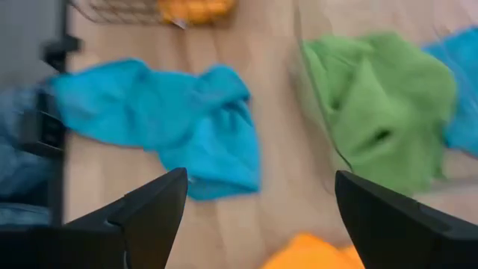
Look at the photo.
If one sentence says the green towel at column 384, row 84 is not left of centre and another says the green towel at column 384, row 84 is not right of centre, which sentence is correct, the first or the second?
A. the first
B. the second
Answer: A
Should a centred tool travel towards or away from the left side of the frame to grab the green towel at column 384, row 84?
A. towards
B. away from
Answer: B
